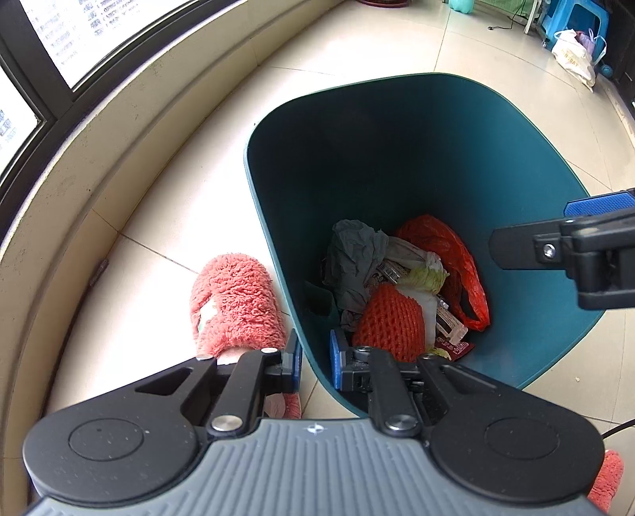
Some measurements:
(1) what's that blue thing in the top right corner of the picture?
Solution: a blue plastic stool
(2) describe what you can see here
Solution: a gripper is at the edge of an open teal bin with some rubbish in it, on a light tiled floor by a window, with fluffy pink slippers nearby.
(3) I need to know if the teal bin located at (536,166) is closer than 10 centimetres to the camera.
Solution: No.
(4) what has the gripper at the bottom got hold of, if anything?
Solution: the rim of the teal bin
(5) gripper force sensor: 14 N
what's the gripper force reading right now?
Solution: the gripper force is reading 14 N.
(6) Estimate how far from the lens the point at (451,83) is. Answer in cm. Roughly is fine.
Solution: 19 centimetres.
(7) What's the length of the vector from the fluffy pink slipper located at (234,302) to the tiled floor located at (166,206) in cm? Roughly is fine.
Solution: 31 centimetres.
(8) Which is farther away in this picture, the fluffy pink slipper located at (234,302) or the tiled floor located at (166,206)?
Solution: The tiled floor.
